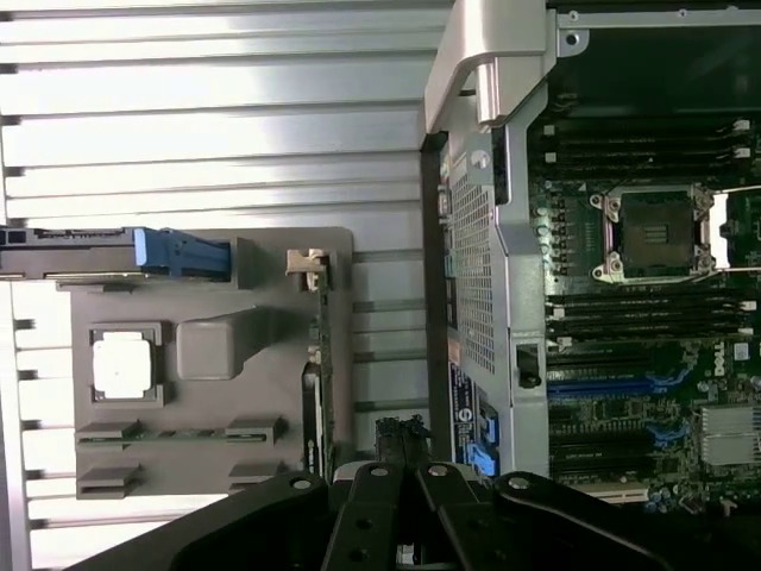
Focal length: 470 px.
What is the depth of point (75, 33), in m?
0.368
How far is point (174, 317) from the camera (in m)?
0.364
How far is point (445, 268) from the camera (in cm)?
35.6
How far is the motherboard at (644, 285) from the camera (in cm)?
36.3
